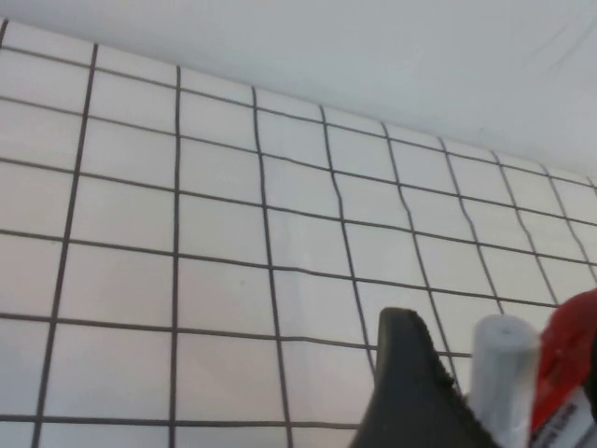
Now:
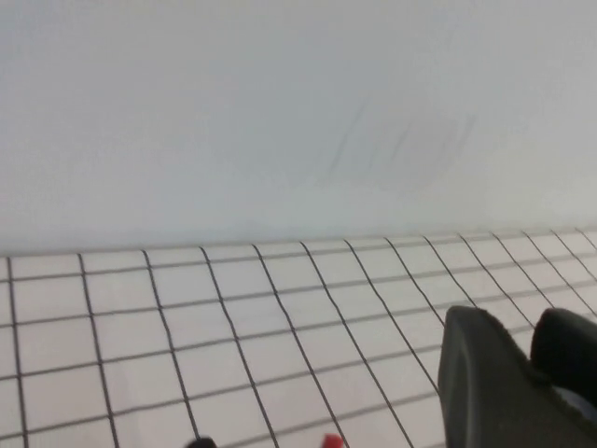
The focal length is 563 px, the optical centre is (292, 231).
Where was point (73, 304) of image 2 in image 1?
[242, 136]
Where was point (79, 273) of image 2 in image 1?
[251, 106]
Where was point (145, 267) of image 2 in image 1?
[319, 122]
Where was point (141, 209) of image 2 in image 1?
[340, 47]
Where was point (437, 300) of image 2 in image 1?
out of view
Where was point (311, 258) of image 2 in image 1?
[501, 170]
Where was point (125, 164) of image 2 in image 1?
out of view
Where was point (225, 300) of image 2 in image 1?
[403, 186]
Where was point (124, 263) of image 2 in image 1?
[298, 111]
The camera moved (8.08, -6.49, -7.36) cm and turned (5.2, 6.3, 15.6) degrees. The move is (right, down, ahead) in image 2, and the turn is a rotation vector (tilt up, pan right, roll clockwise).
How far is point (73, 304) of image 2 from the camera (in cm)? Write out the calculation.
In image 1: (242, 136)
Lens distortion: small
Without the rotation = (242, 136) rotated by (-5.2, -6.3, -15.6) degrees = (163, 212)
Disparity in y = 212 − 304 = -92 px
Pixels from centre = 212 − 231 = -19 px
Depth = (focal length × move down − pixels from centre × move ahead) / disparity = (563 × (-6.49) − (-19) × (-7.36)) / (-92) = (-3653.87 − 139.84) / (-92) = -3793.71 / (-92) = 41.2 cm
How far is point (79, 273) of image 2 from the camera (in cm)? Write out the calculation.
In image 1: (251, 106)
Lens distortion: small
Without the rotation = (251, 106) rotated by (-5.2, -6.3, -15.6) degrees = (164, 180)
Disparity in y = 180 − 273 = -93 px
Pixels from centre = 180 − 231 = -51 px
Depth = (focal length × move down − pixels from centre × move ahead) / disparity = (563 × (-6.49) − (-51) × (-7.36)) / (-93) = (-3653.87 − 375.36) / (-93) = -4029.23 / (-93) = 43.3 cm
